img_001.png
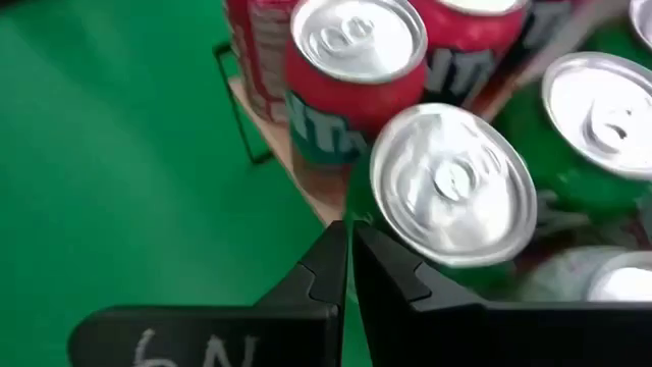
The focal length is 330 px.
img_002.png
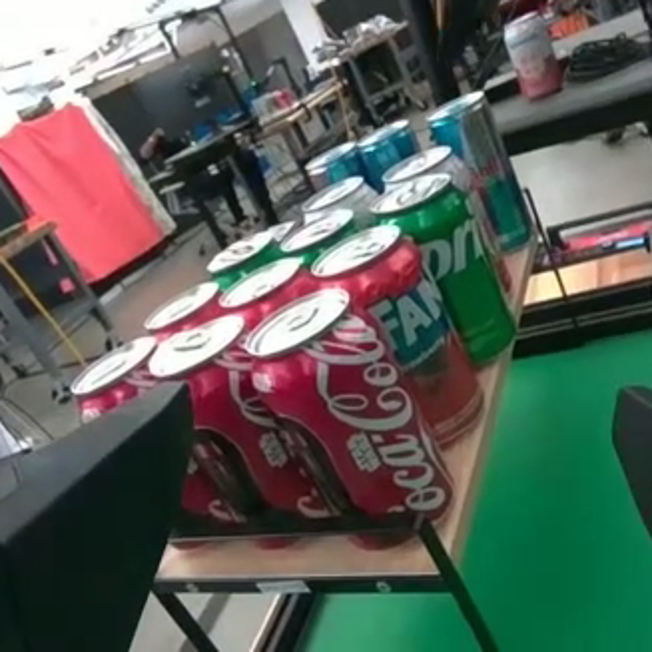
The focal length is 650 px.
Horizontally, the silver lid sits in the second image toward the left.
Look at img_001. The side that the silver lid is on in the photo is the right.
